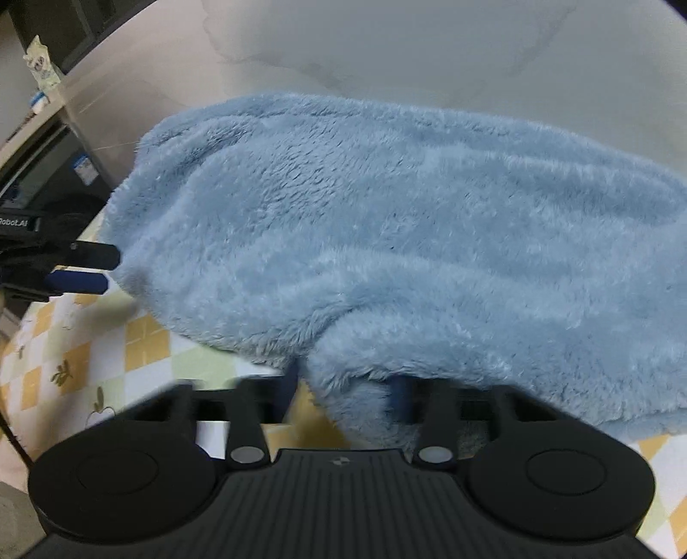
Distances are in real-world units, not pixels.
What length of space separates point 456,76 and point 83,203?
3.664ft

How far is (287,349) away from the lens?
5.40 inches

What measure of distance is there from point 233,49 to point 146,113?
13.95 inches

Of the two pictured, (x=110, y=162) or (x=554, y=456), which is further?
(x=110, y=162)

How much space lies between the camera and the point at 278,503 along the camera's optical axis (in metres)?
0.043

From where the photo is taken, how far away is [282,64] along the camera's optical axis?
1.313 feet

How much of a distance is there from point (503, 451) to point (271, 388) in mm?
67

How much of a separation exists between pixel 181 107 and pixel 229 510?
743mm

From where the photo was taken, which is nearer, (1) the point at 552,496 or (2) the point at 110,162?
(1) the point at 552,496

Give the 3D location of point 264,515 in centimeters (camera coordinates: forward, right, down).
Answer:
(4.0, -1.1, 3.7)

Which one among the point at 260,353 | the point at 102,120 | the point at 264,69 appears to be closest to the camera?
the point at 260,353

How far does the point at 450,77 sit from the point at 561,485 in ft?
1.253

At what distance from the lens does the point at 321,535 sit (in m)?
0.036

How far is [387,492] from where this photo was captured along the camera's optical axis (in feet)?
0.149

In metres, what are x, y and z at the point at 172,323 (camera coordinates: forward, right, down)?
(0.167, -0.095, 0.021)

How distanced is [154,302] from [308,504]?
0.565ft

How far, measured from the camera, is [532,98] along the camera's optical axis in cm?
24.4

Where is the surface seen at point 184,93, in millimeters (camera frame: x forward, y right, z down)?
(515, -315, -417)

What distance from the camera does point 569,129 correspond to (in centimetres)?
24.2

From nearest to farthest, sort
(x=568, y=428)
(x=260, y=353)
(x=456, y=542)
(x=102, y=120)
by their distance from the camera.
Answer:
(x=456, y=542), (x=568, y=428), (x=260, y=353), (x=102, y=120)

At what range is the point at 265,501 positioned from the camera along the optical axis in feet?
0.141

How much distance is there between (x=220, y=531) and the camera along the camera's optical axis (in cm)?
3.5
